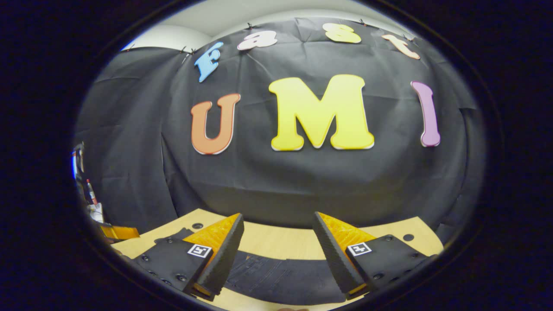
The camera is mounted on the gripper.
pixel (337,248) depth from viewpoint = 70 mm.
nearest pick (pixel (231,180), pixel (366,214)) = Pixel (366,214).
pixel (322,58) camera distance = 399 mm.
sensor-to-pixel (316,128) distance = 440 mm.
